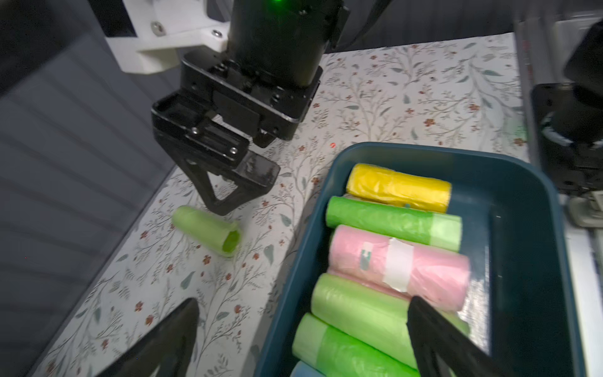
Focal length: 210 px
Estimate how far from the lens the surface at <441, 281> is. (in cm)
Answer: Roughly 19.5 centimeters.
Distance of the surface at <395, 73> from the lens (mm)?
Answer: Roughly 489 millimeters.
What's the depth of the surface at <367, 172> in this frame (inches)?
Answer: Roughly 12.7 inches.
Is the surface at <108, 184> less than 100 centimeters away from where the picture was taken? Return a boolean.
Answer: True
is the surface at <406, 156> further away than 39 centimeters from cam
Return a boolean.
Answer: False
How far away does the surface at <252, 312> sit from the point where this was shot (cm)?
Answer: Roughly 31.7 centimeters.
